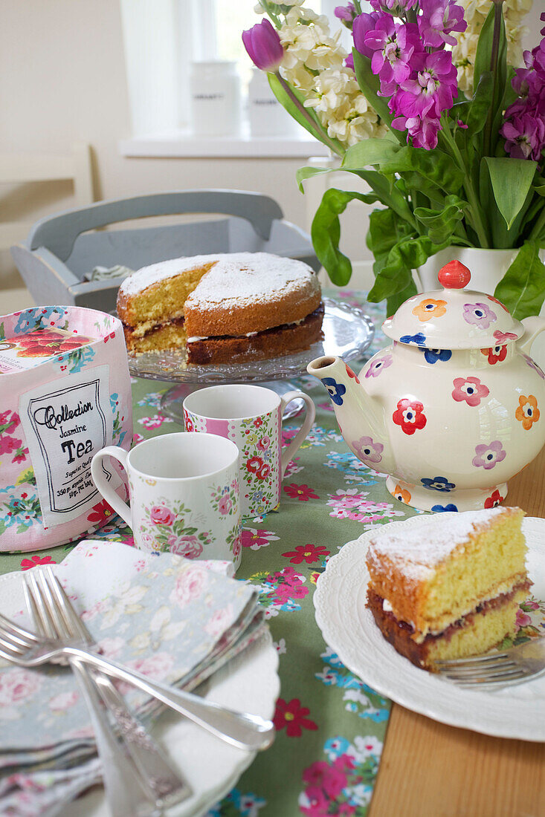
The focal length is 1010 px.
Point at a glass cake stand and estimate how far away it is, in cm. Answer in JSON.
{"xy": [263, 372], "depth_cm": 93.4}
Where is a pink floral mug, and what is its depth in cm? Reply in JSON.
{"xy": [179, 495], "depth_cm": 68.5}
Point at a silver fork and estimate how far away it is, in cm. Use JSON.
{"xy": [127, 722], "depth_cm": 55.8}
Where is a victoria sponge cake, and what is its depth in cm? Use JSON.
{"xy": [221, 307], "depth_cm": 105.8}
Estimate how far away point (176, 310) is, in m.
1.18
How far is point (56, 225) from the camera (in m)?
1.39
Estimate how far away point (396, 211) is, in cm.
91.5
